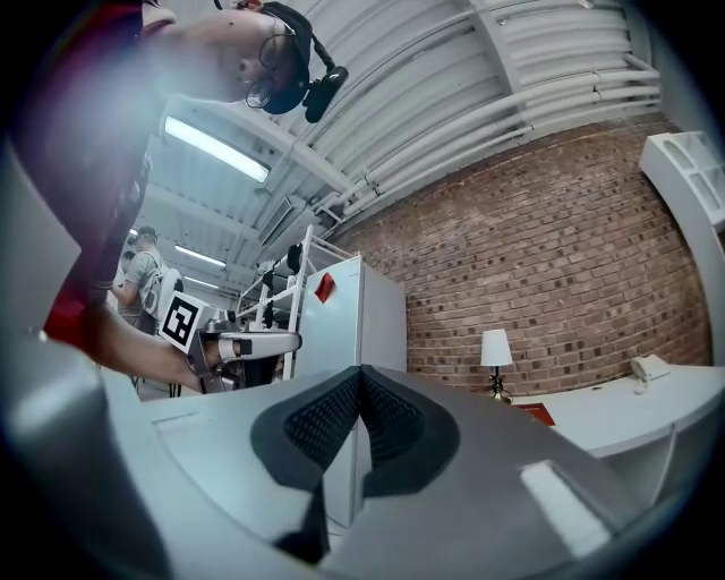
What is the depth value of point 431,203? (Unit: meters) 1.45m
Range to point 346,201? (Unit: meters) 1.77m
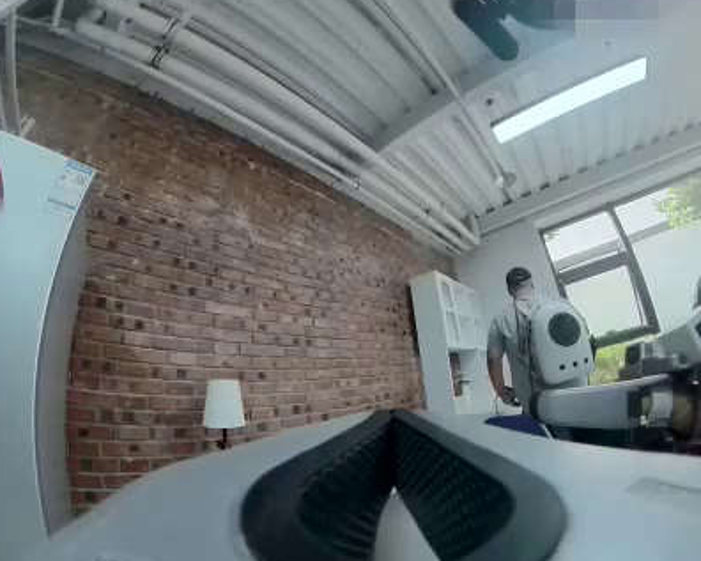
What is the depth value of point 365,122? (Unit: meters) 1.97m
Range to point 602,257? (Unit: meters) 2.30m
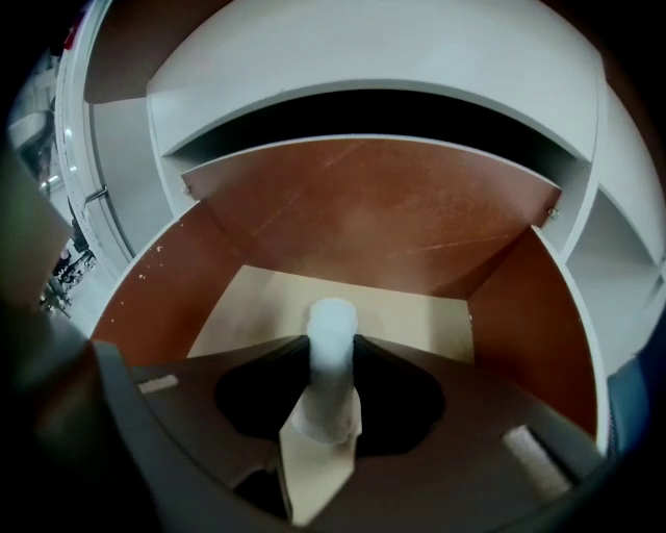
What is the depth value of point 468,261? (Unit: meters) 0.09m
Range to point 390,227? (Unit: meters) 0.09m
